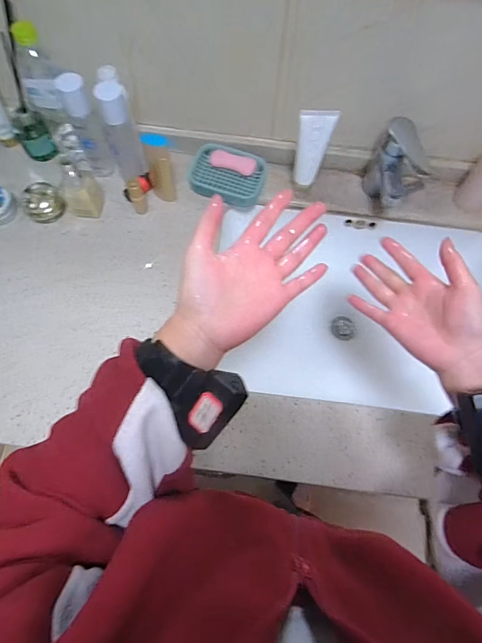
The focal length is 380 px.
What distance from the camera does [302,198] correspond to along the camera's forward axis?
0.755 m

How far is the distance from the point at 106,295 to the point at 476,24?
0.771 m

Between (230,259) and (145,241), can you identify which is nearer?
(230,259)

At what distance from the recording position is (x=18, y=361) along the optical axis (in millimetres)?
613

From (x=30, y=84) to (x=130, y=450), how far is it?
0.657 meters

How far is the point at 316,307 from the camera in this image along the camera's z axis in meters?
0.832

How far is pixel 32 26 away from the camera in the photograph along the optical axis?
561mm

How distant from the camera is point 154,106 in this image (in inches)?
27.49

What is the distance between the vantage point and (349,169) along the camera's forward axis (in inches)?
29.89

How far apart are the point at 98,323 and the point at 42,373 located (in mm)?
116

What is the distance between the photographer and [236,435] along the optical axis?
566mm

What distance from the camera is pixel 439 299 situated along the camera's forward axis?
37.5cm

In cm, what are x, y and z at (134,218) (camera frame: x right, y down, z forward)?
(-20.0, -19.3, 71.5)

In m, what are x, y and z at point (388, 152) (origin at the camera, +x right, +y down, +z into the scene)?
(0.256, -0.292, 0.659)

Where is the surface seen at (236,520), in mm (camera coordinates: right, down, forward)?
(-4, 146, 278)

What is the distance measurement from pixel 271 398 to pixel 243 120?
1.720 feet

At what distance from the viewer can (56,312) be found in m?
0.640

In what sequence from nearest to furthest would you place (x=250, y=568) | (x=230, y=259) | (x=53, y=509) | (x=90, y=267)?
(x=250, y=568) < (x=53, y=509) < (x=230, y=259) < (x=90, y=267)

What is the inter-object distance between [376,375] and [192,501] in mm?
538

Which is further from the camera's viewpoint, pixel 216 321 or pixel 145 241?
pixel 145 241

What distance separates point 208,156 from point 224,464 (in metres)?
0.564

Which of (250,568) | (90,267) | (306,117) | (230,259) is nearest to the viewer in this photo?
(250,568)

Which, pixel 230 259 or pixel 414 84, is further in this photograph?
pixel 414 84
